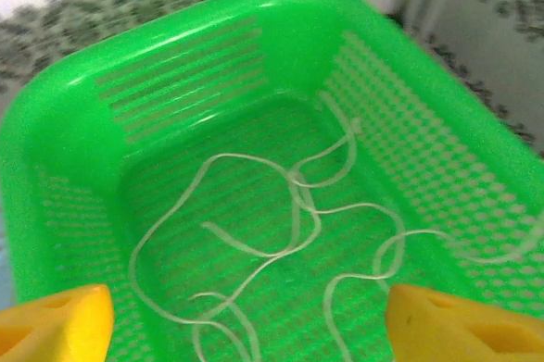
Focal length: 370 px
1. The green basket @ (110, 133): still ahead of the fingertips after they advance 500 mm in the direction they face? Write 1 for yes and 0 for no.
0
2. Looking at this frame, should the TCP go left to align with the green basket? Write 1 for yes and 0 for no.
1
